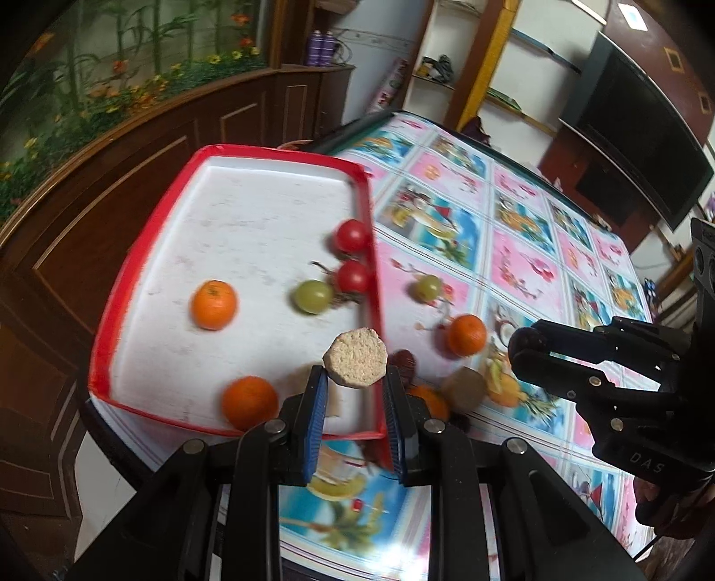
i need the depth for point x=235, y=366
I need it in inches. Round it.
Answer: 7 inches
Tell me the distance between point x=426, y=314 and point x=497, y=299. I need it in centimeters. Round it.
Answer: 9 centimeters
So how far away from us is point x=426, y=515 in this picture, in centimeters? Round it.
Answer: 14 centimeters
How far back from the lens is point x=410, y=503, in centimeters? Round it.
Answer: 14 centimeters
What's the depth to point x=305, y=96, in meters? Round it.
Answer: 1.08 meters
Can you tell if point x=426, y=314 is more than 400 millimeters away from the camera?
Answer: no
